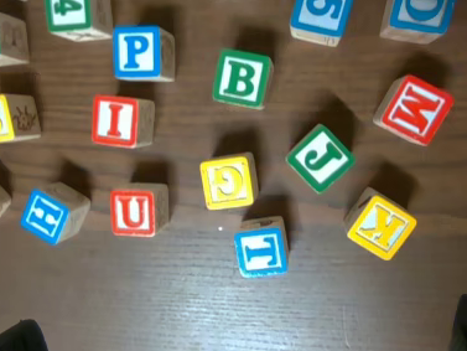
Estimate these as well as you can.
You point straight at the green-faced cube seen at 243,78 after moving 0.4 cm right and 3.4 cm up.
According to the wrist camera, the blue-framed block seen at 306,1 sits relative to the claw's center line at 7.6 cm up.
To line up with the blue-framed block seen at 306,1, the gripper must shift right.
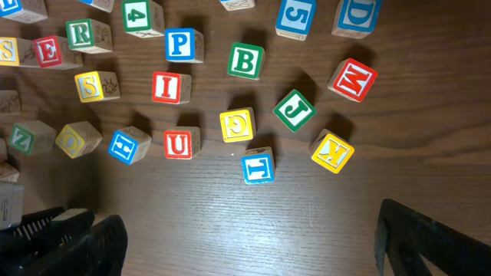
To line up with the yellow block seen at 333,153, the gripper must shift right.
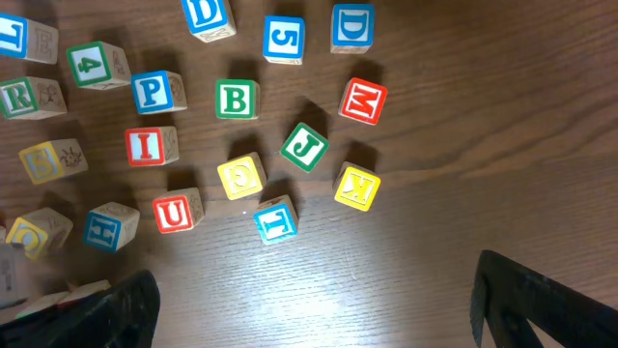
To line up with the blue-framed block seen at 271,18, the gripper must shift left.
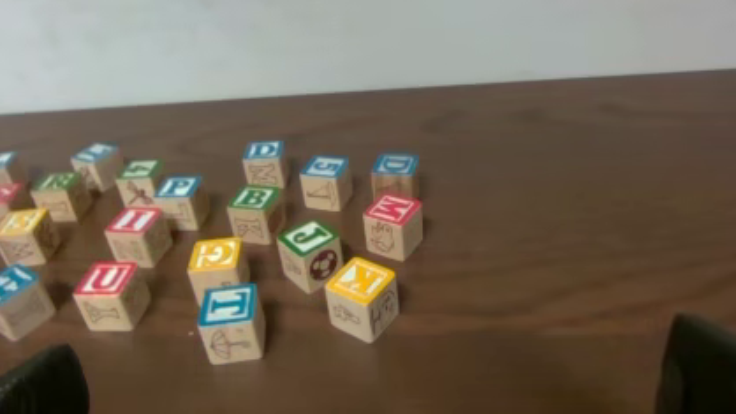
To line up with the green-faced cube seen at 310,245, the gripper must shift left.
